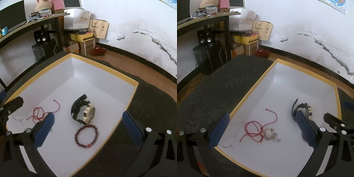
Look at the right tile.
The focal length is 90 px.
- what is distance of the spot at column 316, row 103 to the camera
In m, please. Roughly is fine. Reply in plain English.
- The spot at column 316, row 103 is at a depth of 0.30 m.
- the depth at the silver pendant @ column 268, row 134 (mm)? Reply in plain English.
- Looking through the camera, the silver pendant @ column 268, row 134 is about 216 mm away.
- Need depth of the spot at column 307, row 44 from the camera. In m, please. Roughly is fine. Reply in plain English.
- The camera sees the spot at column 307, row 44 at a depth of 1.24 m.
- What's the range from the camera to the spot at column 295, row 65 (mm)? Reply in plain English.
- Seen from the camera, the spot at column 295, row 65 lies at a depth of 277 mm.
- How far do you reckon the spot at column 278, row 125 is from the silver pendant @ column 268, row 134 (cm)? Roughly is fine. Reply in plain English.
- Measured in 3D, the distance from the spot at column 278, row 125 to the silver pendant @ column 268, row 134 is 4 cm.
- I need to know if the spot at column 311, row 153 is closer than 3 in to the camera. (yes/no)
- No
